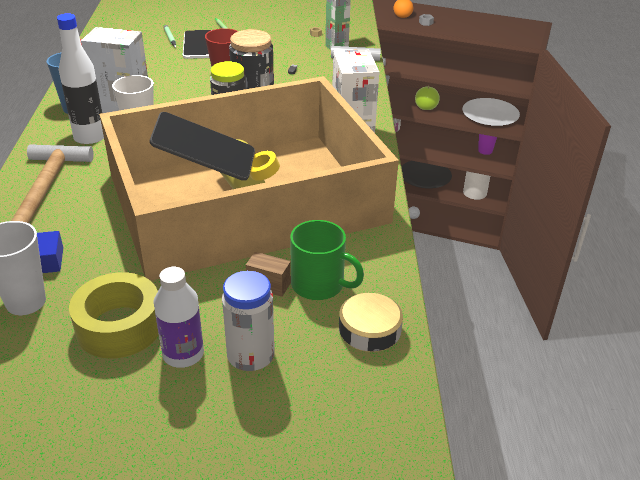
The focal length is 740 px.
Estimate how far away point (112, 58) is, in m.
1.374
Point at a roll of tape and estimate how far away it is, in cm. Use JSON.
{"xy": [267, 168], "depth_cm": 116.3}
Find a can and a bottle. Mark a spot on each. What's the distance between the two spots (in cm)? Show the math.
Can: pixel (370, 322), depth ≈ 98.0 cm
Bottle: pixel (178, 319), depth ≈ 90.6 cm
Difference in the image plane ≈ 23.9 cm
Depth difference = 98.0 - 90.6 = 7.4 cm
Total distance = √(difference in the image plane² + depth difference²) = √(23.9² + 7.4²) = 25.0 cm
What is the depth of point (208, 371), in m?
0.955
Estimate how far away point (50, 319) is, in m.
1.023
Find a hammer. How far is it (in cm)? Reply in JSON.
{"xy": [48, 173], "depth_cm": 126.0}
